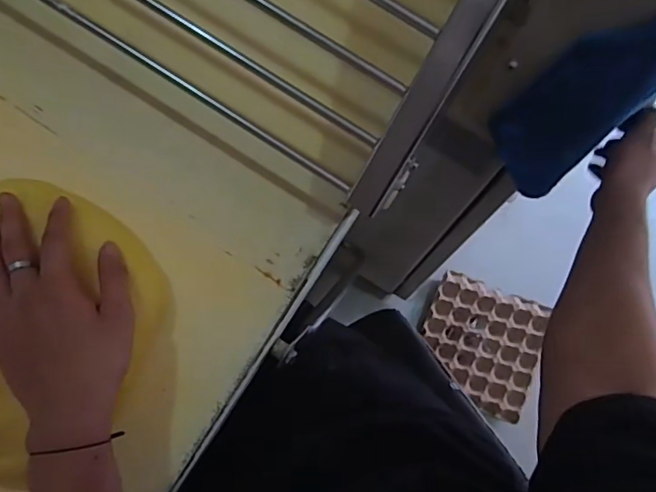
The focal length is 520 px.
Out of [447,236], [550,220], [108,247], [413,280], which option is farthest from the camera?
[550,220]

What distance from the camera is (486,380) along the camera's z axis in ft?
4.127

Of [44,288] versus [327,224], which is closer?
[44,288]

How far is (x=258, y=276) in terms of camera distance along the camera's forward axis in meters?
0.434

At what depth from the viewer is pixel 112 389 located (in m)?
0.354

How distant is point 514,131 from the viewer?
59.3 centimetres

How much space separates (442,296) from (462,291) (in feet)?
0.178

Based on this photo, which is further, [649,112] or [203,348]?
[649,112]

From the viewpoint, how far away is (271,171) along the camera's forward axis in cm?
44.2

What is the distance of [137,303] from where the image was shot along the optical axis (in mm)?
397

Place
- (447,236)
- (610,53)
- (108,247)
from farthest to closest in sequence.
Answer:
(447,236), (610,53), (108,247)

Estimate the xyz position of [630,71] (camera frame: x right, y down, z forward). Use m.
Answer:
(0.261, -0.149, 0.447)

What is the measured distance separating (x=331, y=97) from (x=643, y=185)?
300 mm

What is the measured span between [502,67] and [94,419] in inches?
19.49

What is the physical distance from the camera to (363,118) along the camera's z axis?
17.62 inches

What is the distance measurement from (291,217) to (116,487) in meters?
0.237

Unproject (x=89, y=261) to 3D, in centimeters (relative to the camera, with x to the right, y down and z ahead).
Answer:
(-17.2, 1.1, 38.3)

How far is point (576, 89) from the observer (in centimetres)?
50.1

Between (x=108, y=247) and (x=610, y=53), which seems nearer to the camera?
(x=108, y=247)

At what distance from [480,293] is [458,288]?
64mm

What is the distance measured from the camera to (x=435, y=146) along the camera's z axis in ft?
2.480

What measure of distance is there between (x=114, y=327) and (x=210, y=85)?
8.54 inches

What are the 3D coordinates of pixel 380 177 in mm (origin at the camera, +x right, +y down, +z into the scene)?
(37, -48, 367)
